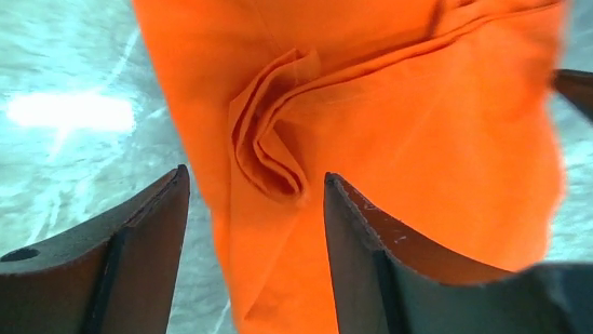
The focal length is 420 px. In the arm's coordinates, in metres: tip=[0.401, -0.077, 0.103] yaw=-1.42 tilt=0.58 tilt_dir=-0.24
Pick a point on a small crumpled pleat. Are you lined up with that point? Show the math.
Small crumpled pleat: pixel (269, 139)
Where the gripper would land: (229, 120)
Offset right in the image ≈ 0.019 m
Offset up in the image ≈ -0.010 m
Image right, in the arm's axes = (cos(yaw), sin(yaw)) = (cos(-1.42), sin(-1.42)) = (0.150, -0.989)
Image up, in the arm's axes = (-sin(yaw), cos(yaw)) = (0.989, 0.150)
Move = offset right × image right + offset up × image up = 0.019 × (0.150, -0.989) + (-0.010) × (0.989, 0.150) = (-0.007, -0.020) m
Target = tip + move = (0.401, -0.077) + (-0.007, -0.020) = (0.394, -0.097) m
Length of the move = √((-0.007)² + (-0.020)²) = 0.021 m
Lined up (within 0.02 m)? 0.021 ≥ 0.02, so no
